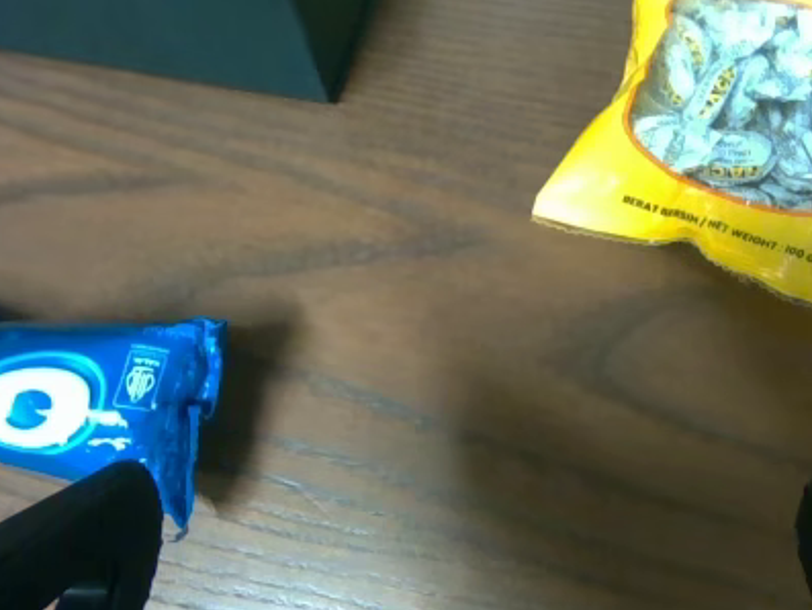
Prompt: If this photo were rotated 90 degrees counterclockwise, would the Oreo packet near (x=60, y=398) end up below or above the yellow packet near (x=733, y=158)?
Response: below

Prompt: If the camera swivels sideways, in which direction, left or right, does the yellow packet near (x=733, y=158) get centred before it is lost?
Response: right

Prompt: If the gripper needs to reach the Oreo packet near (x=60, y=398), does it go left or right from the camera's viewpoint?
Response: left

